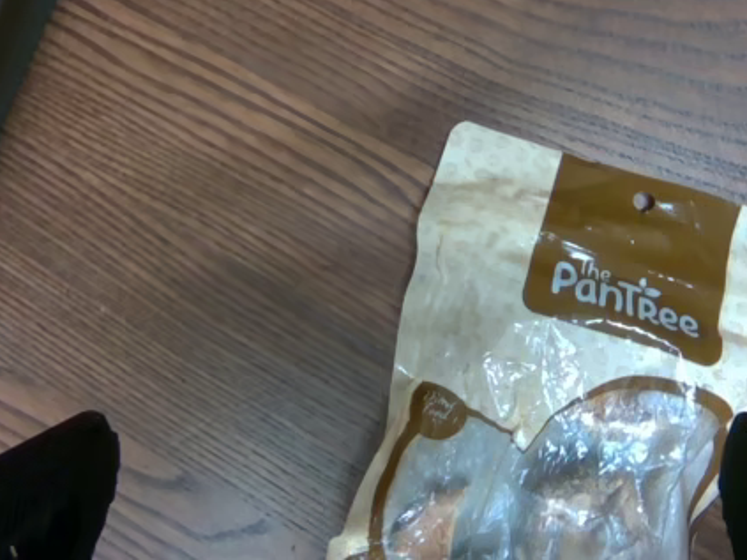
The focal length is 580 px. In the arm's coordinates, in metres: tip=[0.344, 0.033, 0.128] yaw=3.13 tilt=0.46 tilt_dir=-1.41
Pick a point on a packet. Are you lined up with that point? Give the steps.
Packet: pixel (626, 304)
Spot straight below the gripper: (432, 334)
Gap right in the picture ≈ 0.066 m
Gap up in the picture ≈ 0.014 m
Picture right, in the arm's axes = (cos(yaw), sin(yaw)) = (cos(3.13), sin(3.13)) = (-1.000, 0.012)
Picture up, in the arm's axes = (-sin(yaw), cos(yaw)) = (-0.012, -1.000)
Move = gap right * picture right + gap up * picture up = 0.066 * (-1.000, 0.012) + 0.014 * (-0.012, -1.000) = (-0.066, -0.013) m
Goal = tip + move = (0.344, 0.033) + (-0.066, -0.013) = (0.278, 0.020) m
Length of the move = sqrt((-0.066)^2 + (-0.013)^2) = 0.067 m
Lined up (within 0.02 m)? 0.067 >= 0.02, so no
